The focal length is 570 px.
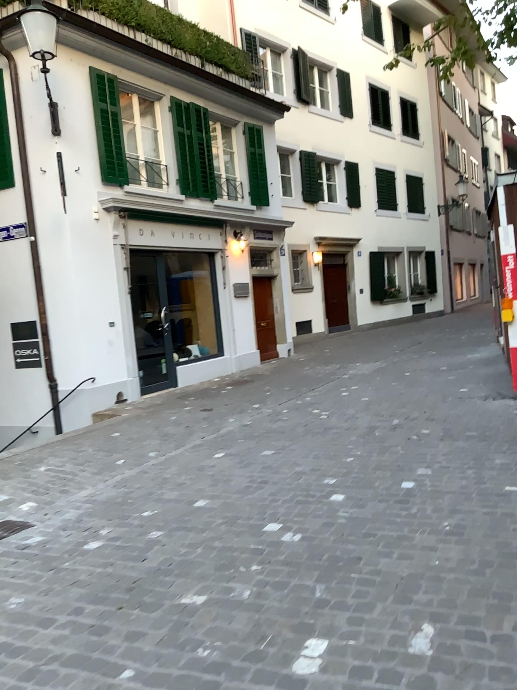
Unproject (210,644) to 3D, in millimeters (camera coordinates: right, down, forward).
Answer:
(-193, 1248, 2336)

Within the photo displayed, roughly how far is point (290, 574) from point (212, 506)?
1.30m

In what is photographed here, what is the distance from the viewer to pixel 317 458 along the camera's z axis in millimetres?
4891

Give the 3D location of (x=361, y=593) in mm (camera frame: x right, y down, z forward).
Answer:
(471, 1161, 2609)

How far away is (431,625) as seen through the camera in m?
2.30

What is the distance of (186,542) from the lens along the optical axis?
11.4 feet

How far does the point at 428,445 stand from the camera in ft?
15.8

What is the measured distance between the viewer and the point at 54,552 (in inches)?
140

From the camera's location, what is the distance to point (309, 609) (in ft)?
8.26

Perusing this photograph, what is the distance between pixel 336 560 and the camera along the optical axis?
9.73ft

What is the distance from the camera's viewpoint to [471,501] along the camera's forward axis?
3.56 meters

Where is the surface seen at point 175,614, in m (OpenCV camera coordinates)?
(-0.37, 1.26, 2.60)

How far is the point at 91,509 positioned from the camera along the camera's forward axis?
4.36m

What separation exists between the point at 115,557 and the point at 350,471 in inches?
74.4

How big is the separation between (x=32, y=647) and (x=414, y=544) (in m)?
1.92
